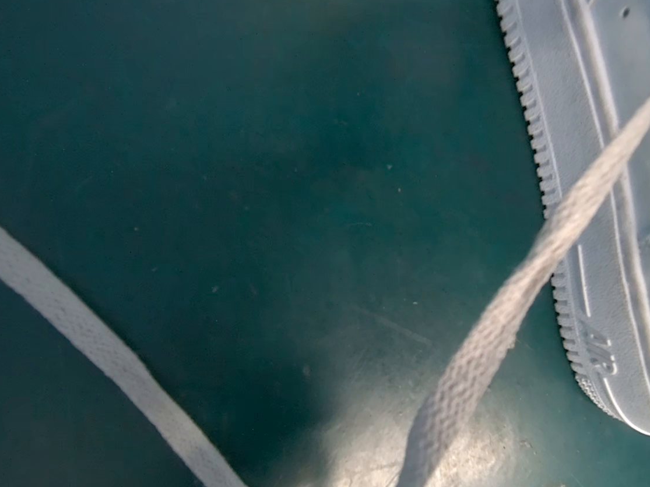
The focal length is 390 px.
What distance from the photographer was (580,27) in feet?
0.355

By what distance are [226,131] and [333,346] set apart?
6.6 centimetres

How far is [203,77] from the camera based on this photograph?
0.400 feet

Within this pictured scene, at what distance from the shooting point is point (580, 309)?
124 mm

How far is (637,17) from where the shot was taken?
0.307 feet

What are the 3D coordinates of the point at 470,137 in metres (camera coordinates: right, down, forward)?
(0.051, -0.034, 0.133)

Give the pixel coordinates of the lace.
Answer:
(480, 333)

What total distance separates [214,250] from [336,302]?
1.47 inches

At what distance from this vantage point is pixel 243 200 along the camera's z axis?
0.397 ft

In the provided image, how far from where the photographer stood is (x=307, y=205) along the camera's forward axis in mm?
123

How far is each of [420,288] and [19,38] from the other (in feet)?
0.394

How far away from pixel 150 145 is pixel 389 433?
10.6 cm

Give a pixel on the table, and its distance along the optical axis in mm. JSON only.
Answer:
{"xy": [148, 152], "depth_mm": 118}

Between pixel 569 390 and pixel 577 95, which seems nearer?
pixel 577 95

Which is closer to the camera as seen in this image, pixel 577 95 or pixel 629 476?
pixel 577 95

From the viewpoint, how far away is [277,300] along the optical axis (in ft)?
0.394

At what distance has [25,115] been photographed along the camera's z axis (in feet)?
0.377

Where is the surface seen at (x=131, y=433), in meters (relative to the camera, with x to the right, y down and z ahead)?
(-0.051, 0.048, 0.113)

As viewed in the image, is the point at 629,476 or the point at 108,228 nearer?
the point at 108,228
